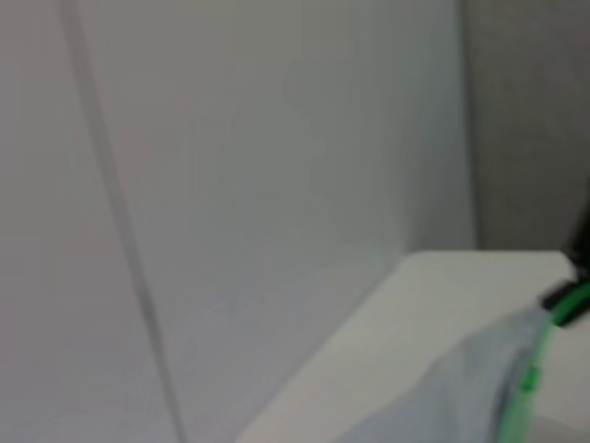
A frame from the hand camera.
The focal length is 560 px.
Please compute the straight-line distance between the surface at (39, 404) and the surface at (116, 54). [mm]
I get 236 mm.
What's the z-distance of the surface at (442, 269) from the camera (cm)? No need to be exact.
75 cm or so.
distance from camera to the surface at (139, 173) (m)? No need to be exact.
Depth: 0.41 m.
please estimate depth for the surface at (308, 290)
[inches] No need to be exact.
23 in.
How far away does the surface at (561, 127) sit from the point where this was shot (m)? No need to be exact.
Its depth is about 0.90 m.
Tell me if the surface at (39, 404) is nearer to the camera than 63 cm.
Yep.
